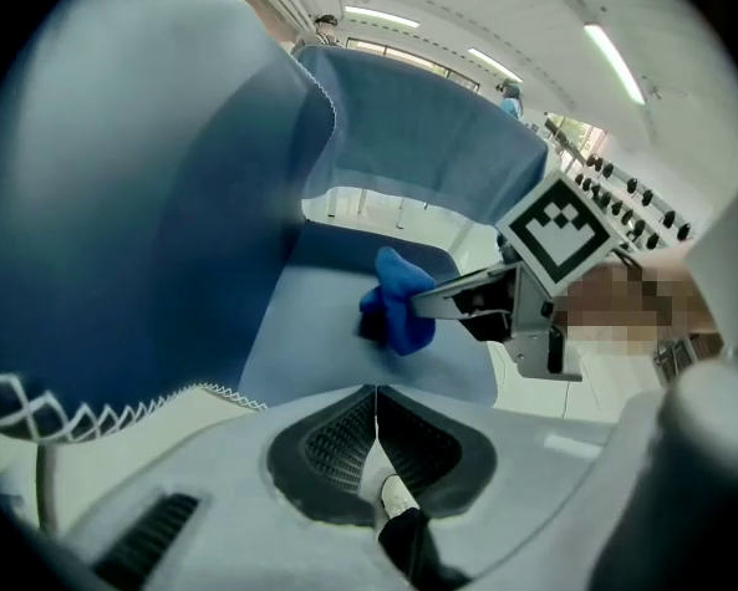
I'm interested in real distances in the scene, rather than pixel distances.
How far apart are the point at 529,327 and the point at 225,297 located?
0.27 m

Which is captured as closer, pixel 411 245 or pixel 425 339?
pixel 425 339

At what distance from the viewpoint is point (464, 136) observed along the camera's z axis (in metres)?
0.32

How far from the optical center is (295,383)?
0.20 m

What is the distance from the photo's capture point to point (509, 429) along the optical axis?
5.1 centimetres

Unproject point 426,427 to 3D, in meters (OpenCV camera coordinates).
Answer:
(0.023, 0.055, 0.067)

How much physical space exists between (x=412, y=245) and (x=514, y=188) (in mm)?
356

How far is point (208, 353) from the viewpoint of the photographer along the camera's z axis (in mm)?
136

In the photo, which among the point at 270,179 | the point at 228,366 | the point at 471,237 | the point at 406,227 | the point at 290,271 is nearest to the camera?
the point at 228,366

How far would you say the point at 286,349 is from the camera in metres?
0.23

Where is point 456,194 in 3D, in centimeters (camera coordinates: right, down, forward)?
(24.0, -28.1, 45.5)

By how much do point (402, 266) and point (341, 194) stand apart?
139.9cm

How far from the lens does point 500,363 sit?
29.87 inches

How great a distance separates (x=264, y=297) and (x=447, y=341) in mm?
289

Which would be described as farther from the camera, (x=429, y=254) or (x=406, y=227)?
(x=406, y=227)

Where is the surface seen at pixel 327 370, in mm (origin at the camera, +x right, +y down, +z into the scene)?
(-52, 94, 226)

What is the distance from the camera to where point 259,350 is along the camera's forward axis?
0.710 feet

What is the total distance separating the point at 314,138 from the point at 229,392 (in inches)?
16.16

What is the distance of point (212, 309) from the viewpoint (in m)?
0.14

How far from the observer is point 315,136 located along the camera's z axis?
0.902ft

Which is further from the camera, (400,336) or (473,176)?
(473,176)

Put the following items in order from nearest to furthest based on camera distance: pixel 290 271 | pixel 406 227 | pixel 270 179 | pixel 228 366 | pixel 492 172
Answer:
pixel 228 366, pixel 270 179, pixel 290 271, pixel 492 172, pixel 406 227

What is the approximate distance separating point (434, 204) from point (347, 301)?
0.40 metres
